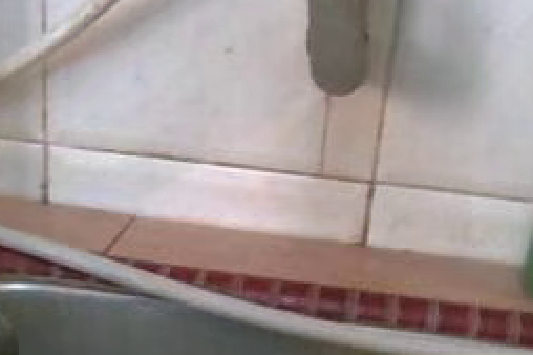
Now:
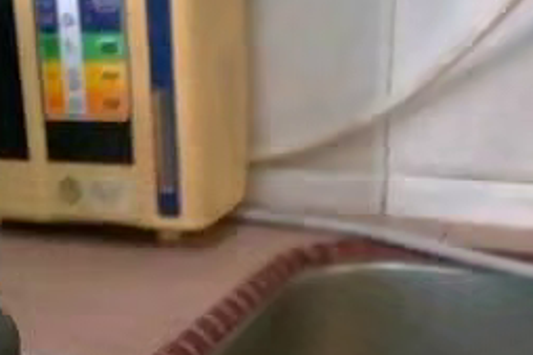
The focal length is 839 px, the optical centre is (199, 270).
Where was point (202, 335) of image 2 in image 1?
out of view
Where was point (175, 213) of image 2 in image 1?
out of view
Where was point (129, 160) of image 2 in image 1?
out of view
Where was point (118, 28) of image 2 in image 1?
out of view
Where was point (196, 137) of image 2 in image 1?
out of view
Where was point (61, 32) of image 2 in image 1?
out of view
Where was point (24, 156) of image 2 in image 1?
out of view
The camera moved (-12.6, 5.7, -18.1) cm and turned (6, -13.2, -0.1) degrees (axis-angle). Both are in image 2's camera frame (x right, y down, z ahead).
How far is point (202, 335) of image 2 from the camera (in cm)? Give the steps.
In image 1: out of view, so can't triangulate
Estimated depth ≈ 47.3 cm
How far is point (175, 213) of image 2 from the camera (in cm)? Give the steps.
In image 1: out of view, so can't triangulate
Estimated depth ≈ 58.2 cm
